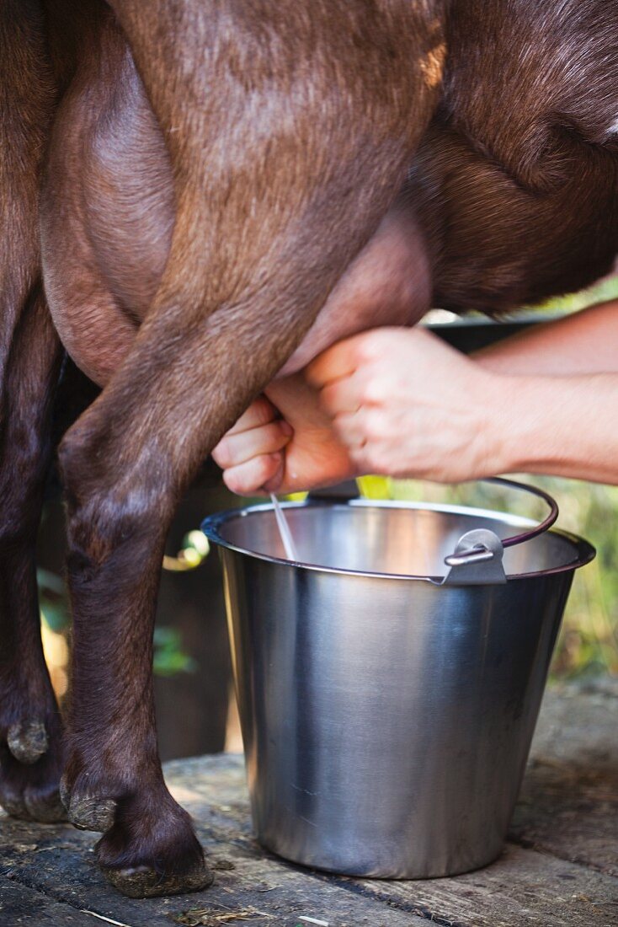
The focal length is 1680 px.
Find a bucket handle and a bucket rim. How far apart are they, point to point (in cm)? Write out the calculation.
Bucket handle: pixel (472, 543), depth: about 102.1 cm
Bucket rim: pixel (389, 503), depth: about 124.1 cm
Offset across the image: about 4.4 cm
Depth offset = 124.1 - 102.1 = 22.0 cm
Distance = sqrt(offset across the image^2 + depth offset^2) = sqrt(4.4^2 + 22.0^2) = 22.4 cm
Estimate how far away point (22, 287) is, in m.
1.132
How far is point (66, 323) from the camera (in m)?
1.090
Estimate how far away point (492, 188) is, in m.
1.072
